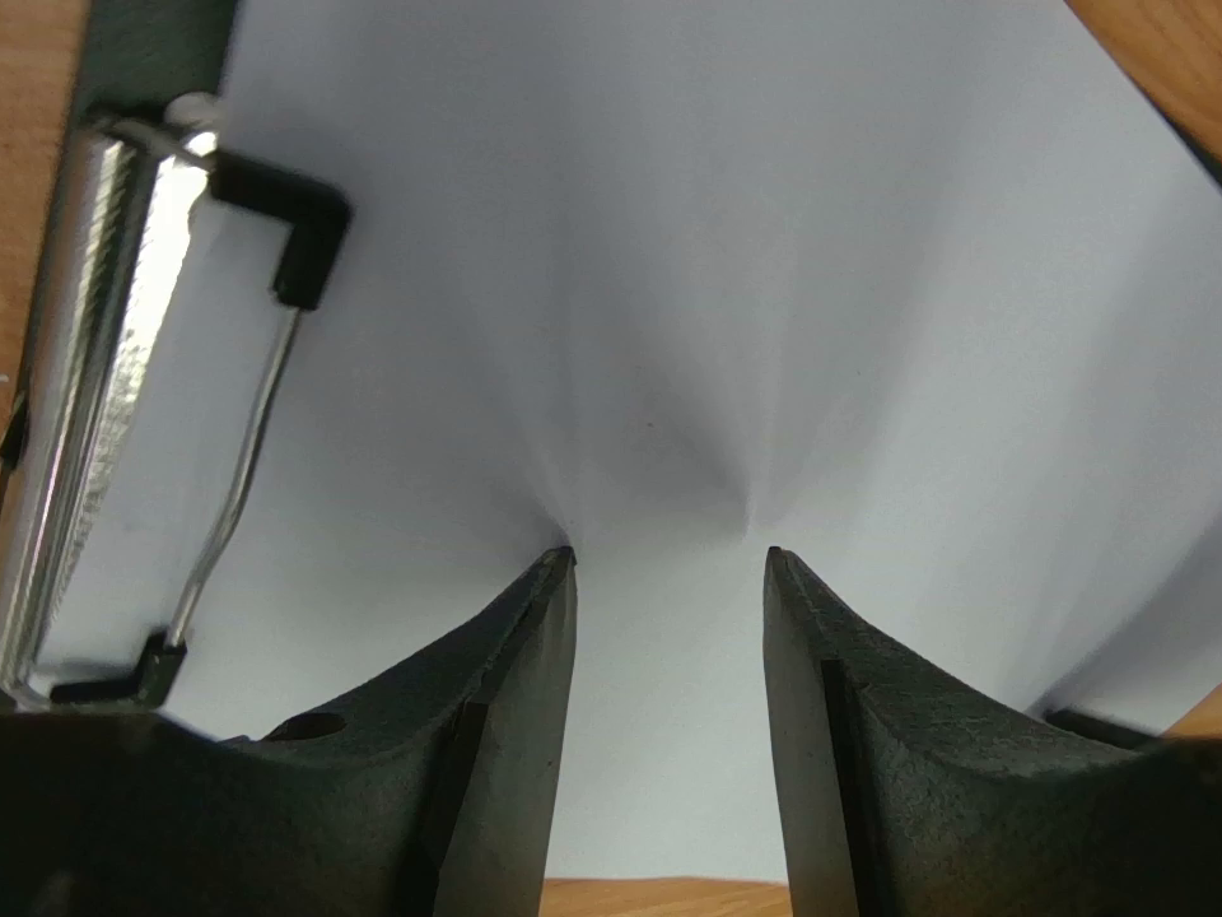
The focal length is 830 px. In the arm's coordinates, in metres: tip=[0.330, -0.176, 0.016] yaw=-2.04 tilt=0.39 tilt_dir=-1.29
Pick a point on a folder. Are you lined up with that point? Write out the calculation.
Folder: pixel (153, 47)
Going straight down, the gripper lands at: (655, 541)
Error right in the image ≈ -0.058 m
Error up in the image ≈ 0.087 m
Image right, in the arm's axes = (cos(yaw), sin(yaw)) = (cos(-2.04), sin(-2.04)) = (-0.452, -0.892)
Image up, in the arm's axes = (-sin(yaw), cos(yaw)) = (0.892, -0.452)
Move = error right × image right + error up × image up = -0.058 × (-0.452, -0.892) + 0.087 × (0.892, -0.452) = (0.104, 0.012) m
New position = tip + move = (0.330, -0.176) + (0.104, 0.012) = (0.434, -0.164) m
Distance to move = √(0.104² + 0.012²) = 0.105 m
Lined up (within 0.02 m)? 0.105 ≥ 0.02, so no
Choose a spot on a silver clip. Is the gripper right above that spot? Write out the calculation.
Silver clip: pixel (74, 400)
Going straight down, the gripper lands at: (655, 541)
Error right in the image ≈ -0.081 m
Error up in the image ≈ 0.045 m
Image right, in the arm's axes = (cos(yaw), sin(yaw)) = (cos(-2.04), sin(-2.04)) = (-0.452, -0.892)
Image up, in the arm's axes = (-sin(yaw), cos(yaw)) = (0.892, -0.452)
Move = error right × image right + error up × image up = -0.081 × (-0.452, -0.892) + 0.045 × (0.892, -0.452) = (0.077, 0.052) m
New position = tip + move = (0.330, -0.176) + (0.077, 0.052) = (0.407, -0.124) m
Distance to move = √(0.077² + 0.052²) = 0.093 m
Lined up (within 0.02 m)? 0.093 ≥ 0.02, so no
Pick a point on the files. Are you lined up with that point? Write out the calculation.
Files: pixel (763, 247)
Going straight down, the gripper lands at: (655, 541)
Error right in the image ≈ 0.017 m
Error up in the image ≈ 0.057 m
Image right, in the arm's axes = (cos(yaw), sin(yaw)) = (cos(-2.04), sin(-2.04)) = (-0.452, -0.892)
Image up, in the arm's axes = (-sin(yaw), cos(yaw)) = (0.892, -0.452)
Move = error right × image right + error up × image up = 0.017 × (-0.452, -0.892) + 0.057 × (0.892, -0.452) = (0.043, -0.041) m
New position = tip + move = (0.330, -0.176) + (0.043, -0.041) = (0.373, -0.217) m
Distance to move = √(0.043² + (-0.041)²) = 0.059 m
Lined up (within 0.02 m)? 0.059 ≥ 0.02, so no
